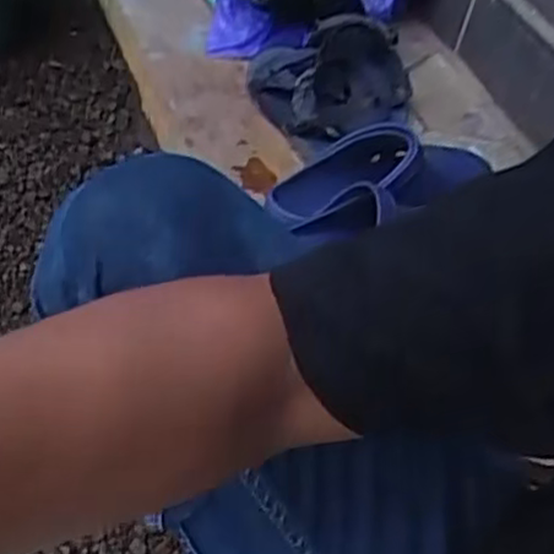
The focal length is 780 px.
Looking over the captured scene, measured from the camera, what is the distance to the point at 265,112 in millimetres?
1061

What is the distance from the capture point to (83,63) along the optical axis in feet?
4.157

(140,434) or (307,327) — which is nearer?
(140,434)

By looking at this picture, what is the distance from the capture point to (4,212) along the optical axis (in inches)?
39.49

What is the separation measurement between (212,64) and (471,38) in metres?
0.336

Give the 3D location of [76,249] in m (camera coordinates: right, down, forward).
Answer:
(-0.098, -0.014, 0.377)

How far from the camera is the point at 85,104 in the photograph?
3.908 feet

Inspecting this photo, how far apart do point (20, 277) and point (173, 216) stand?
1.995 feet

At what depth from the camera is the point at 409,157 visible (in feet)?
2.897

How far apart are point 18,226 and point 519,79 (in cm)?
65.7

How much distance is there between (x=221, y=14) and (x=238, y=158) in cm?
28.4

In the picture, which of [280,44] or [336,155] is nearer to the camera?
[336,155]

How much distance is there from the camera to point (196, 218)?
0.383 m

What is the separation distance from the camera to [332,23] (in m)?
1.142

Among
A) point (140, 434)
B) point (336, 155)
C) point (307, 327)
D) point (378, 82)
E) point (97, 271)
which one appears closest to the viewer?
point (140, 434)

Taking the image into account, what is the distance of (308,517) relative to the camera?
398mm

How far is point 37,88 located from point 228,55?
0.298 metres

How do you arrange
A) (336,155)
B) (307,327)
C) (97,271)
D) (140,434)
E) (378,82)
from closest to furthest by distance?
(140,434) → (307,327) → (97,271) → (336,155) → (378,82)

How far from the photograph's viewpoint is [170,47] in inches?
46.37

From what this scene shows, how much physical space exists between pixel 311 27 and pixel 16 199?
470 millimetres

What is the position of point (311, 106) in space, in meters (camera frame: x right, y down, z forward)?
(0.034, -0.194, 0.982)

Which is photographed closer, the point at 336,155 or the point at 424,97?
the point at 336,155

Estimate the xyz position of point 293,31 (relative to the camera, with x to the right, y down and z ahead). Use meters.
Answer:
(0.014, -0.329, 1.164)
